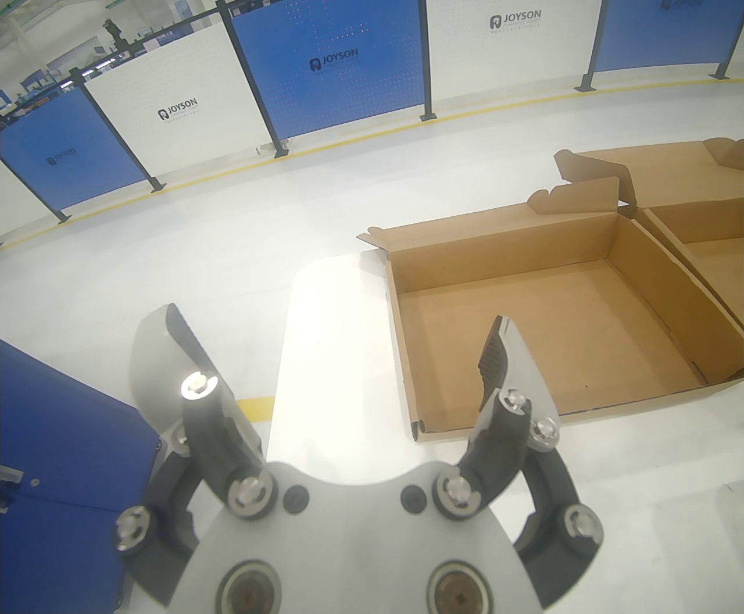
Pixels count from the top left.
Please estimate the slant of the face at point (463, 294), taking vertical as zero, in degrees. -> 90
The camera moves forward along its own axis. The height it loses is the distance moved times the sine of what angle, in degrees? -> 50
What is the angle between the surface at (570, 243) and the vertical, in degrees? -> 15
